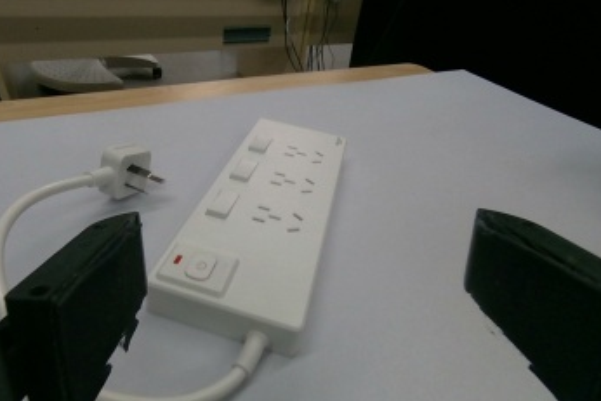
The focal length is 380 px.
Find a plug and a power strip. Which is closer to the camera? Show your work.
Plug: at (127, 158), depth ≈ 26.0 cm
Power strip: at (231, 280), depth ≈ 20.5 cm
Depths: 20.5 < 26.0
Closer: power strip
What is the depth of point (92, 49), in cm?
129.0
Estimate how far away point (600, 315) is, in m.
0.062
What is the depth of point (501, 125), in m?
0.470
